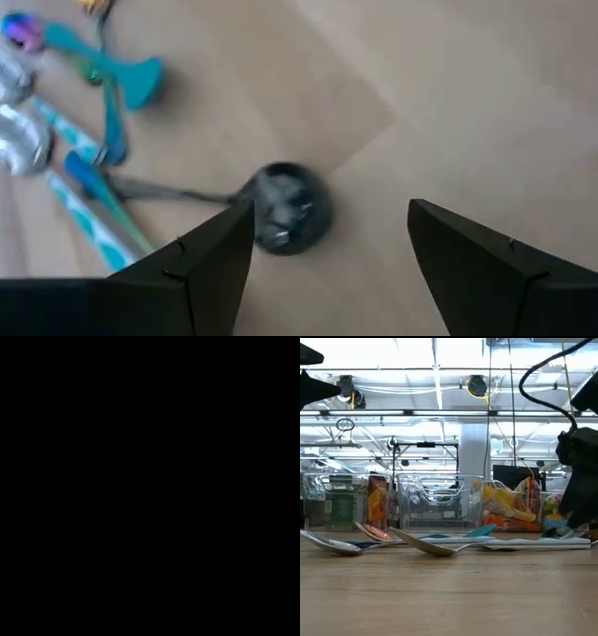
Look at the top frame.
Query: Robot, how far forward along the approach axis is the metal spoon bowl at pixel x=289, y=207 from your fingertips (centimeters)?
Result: 1.6
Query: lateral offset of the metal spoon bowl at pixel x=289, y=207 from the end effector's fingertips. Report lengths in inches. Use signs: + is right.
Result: -0.6
